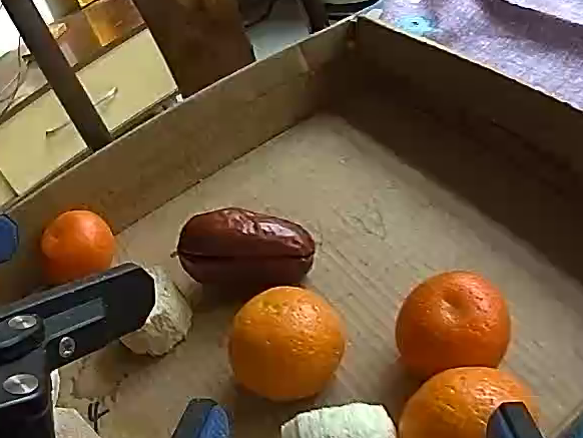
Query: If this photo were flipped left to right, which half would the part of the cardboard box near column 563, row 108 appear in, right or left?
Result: left
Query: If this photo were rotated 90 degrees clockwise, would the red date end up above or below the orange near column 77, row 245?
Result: below
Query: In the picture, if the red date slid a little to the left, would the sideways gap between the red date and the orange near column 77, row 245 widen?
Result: no
